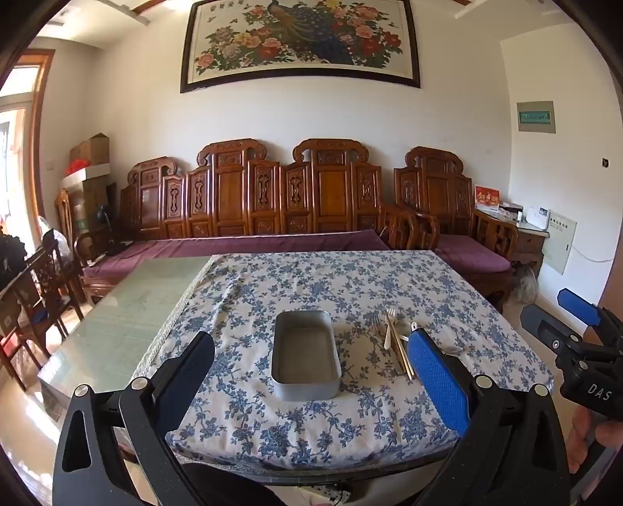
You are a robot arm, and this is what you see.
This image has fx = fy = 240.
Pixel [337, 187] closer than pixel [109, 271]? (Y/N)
N.

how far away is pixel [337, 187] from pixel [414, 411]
1.46m.

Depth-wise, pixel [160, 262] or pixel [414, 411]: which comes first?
Pixel [414, 411].

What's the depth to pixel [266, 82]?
1.32m.

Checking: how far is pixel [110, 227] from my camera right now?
1.34m.

